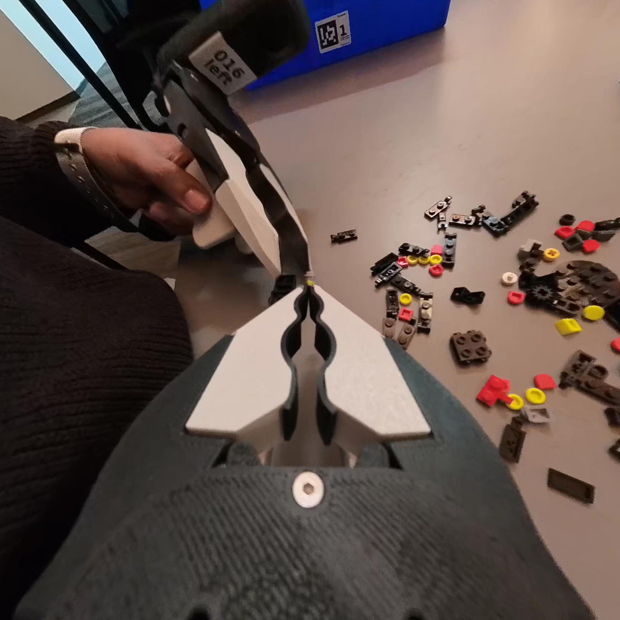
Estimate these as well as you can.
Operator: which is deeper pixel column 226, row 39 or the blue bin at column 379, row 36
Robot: I'd go with the blue bin at column 379, row 36.
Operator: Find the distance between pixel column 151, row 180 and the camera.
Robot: 18.6 centimeters or so.
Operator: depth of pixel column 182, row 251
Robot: Looks like 26.9 centimeters.
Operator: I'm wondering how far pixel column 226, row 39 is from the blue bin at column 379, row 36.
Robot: Around 26.1 centimeters.
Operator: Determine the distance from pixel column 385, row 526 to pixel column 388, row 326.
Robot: ~13.9 centimeters
